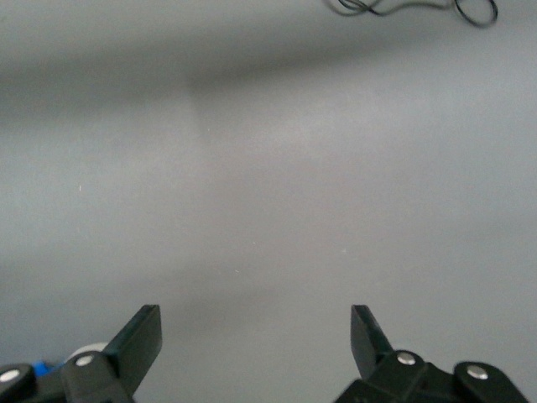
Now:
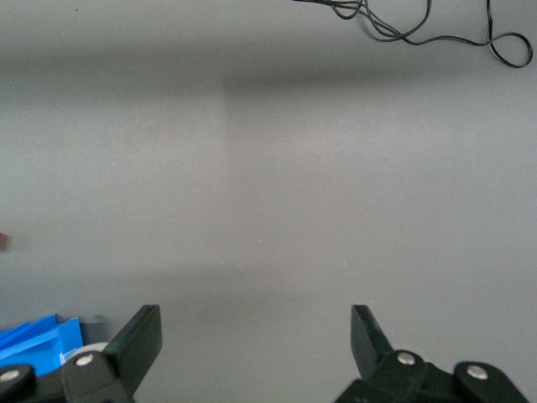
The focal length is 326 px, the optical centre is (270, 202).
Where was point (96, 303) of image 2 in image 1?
[88, 340]
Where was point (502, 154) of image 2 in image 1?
[481, 117]
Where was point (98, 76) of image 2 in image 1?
[45, 92]
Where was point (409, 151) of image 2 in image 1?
[391, 126]
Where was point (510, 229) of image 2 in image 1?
[499, 189]
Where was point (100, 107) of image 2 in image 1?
[53, 126]
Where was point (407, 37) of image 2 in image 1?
[373, 7]
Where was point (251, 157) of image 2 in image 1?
[230, 157]
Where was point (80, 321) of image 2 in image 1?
hidden
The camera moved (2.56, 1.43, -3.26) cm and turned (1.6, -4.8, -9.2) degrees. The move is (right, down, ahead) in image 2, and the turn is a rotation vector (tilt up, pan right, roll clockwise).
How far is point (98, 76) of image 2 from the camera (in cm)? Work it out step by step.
Match in image 1: (45, 92)
Lens distortion: small
Without the rotation = (45, 92) rotated by (-1.6, 4.8, 9.2) degrees = (103, 77)
Shift in x = 103 - 98 = 5 px, too small to triangulate
Estimated depth ≈ 58.1 cm
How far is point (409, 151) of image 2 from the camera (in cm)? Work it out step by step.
Match in image 1: (391, 126)
Lens distortion: small
Without the rotation = (391, 126) rotated by (-1.6, 4.8, 9.2) degrees = (433, 156)
Shift in x = 433 - 409 = 24 px
Pixels from centre = 433 - 270 = 163 px
Depth = (focal length · move right - pixels from centre · move ahead) / shift = (326 · 2.56 - 163 · (-3.26)) / 24 = (834.56 - (-531.38)) / 24 = 1365.94 / 24 = 56.9 cm
